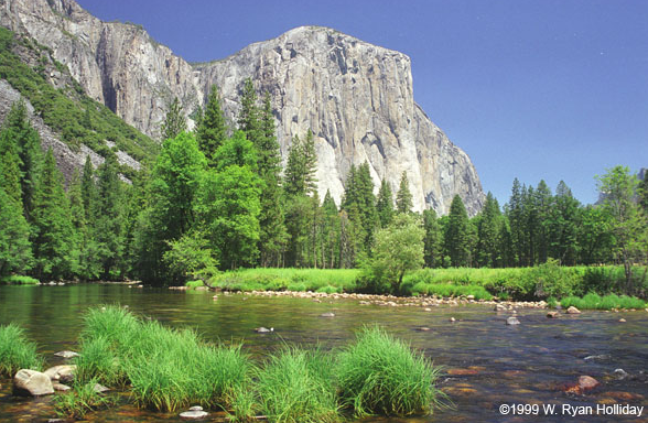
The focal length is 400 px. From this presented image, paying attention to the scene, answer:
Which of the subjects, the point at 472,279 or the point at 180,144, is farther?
the point at 180,144

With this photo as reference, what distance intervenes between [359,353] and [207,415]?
220 centimetres

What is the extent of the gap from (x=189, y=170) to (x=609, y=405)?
1542 inches

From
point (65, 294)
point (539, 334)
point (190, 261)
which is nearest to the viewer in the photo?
point (539, 334)

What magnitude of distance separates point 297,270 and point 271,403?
33.1 meters

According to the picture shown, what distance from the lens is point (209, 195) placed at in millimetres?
39841

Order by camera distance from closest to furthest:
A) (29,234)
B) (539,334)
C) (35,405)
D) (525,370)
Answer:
(35,405) < (525,370) < (539,334) < (29,234)

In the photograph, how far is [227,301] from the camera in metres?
24.3

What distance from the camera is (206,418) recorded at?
17.3 feet

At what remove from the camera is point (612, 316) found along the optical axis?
1813cm

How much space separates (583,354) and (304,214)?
49521mm

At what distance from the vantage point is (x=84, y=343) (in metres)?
7.03

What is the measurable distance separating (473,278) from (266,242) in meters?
25.7

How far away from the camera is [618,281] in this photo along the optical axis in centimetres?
2360

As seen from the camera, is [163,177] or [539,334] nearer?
[539,334]

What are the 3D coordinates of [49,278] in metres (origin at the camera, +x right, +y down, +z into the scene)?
(-35.43, 8.59, 51.49)

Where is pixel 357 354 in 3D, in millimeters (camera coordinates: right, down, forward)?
(470, 1999, 5611)

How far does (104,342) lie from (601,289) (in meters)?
26.5

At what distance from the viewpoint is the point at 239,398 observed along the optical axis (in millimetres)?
5079

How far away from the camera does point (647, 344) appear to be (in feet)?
37.2

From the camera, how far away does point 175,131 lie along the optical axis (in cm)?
5594

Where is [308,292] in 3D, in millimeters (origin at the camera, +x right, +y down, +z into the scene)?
(-1297, 6540, 32340)

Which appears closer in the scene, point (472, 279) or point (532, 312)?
point (532, 312)
